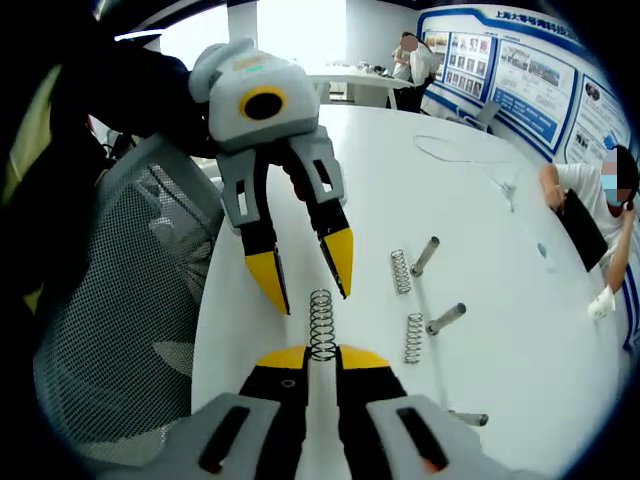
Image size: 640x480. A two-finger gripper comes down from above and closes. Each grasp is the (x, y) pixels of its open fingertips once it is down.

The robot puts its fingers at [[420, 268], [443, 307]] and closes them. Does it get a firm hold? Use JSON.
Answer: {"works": false, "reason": "finger_hits_object"}

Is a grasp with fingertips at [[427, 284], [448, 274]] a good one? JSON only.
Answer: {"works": false, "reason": "misses"}

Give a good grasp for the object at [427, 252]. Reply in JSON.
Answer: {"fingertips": [[414, 262], [434, 254]]}

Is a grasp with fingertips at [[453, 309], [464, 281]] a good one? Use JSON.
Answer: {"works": false, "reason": "misses"}

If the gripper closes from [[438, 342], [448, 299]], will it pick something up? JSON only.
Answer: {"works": true}

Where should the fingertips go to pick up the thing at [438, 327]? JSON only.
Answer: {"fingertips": [[421, 321], [465, 320]]}

